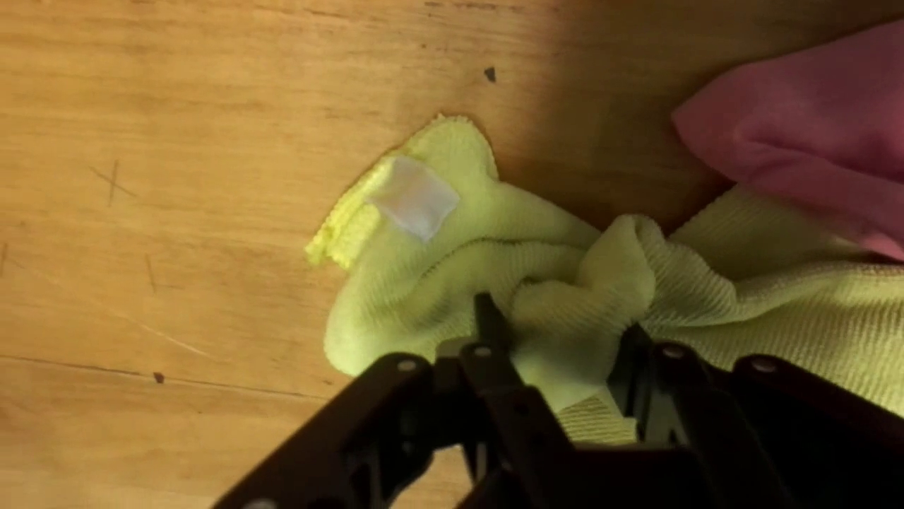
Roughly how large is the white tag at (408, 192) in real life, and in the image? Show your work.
Actual size ≈ 2.2 cm
Edges: (388, 177), (444, 219)
Size in the image = √((444 - 388)² + (219 - 177)²) = 70 px
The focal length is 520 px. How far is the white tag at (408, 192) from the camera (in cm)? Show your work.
Distance from the camera = focal length × actual size / size in the image = 520 × 2.2 / 70 = 16.3 cm
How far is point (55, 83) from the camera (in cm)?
17.0
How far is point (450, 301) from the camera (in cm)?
16.5
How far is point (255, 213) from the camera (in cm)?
18.6
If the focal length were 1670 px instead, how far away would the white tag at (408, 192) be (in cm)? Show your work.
Distance from the camera = focal length × actual size / size in the image = 1670 × 2.2 / 70 = 52.5 cm
